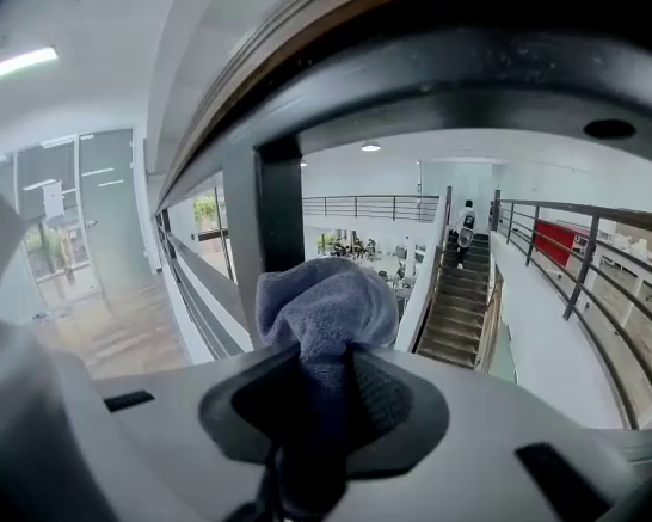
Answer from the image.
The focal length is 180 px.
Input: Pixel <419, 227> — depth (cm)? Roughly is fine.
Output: 560 centimetres
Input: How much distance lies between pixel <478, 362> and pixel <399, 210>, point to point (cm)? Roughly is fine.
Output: 513 centimetres
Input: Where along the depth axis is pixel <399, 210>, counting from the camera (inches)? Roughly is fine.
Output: 241 inches
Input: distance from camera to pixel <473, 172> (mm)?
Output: 5255 millimetres
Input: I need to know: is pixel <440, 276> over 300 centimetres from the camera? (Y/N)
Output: Y
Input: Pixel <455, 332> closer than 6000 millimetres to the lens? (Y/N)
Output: Y
